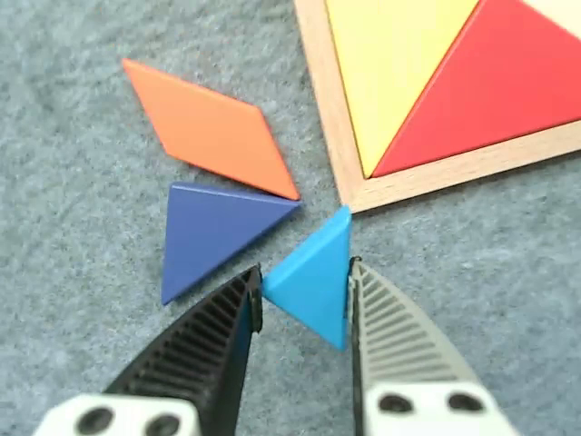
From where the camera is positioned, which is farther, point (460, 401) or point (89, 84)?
point (89, 84)

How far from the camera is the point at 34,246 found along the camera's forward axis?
163mm

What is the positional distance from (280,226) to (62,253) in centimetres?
8.7

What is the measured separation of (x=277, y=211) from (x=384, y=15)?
72mm

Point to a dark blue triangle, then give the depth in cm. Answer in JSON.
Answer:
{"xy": [213, 232], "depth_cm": 14.9}

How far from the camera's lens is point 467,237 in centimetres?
15.5

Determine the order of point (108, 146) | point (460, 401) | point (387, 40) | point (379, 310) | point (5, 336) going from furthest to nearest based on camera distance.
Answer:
point (5, 336), point (108, 146), point (387, 40), point (379, 310), point (460, 401)

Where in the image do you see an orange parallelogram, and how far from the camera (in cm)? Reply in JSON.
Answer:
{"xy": [210, 126], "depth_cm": 14.0}

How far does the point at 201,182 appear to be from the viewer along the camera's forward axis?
154 mm

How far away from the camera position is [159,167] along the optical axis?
0.154 meters

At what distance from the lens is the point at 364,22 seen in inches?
5.14

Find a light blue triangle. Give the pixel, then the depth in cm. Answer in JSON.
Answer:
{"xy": [313, 277], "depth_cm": 11.9}

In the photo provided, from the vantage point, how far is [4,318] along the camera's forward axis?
17.1cm

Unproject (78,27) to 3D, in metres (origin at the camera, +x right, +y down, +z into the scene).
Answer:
(-0.074, -0.066, 0.143)

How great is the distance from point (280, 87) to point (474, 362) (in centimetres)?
13.3

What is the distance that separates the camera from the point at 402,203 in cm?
15.4

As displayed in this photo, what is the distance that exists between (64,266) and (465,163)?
0.515 ft

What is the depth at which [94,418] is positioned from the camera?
0.073 meters

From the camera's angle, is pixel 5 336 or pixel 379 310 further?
pixel 5 336

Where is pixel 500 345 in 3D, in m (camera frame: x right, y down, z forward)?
(0.084, 0.051, 0.165)
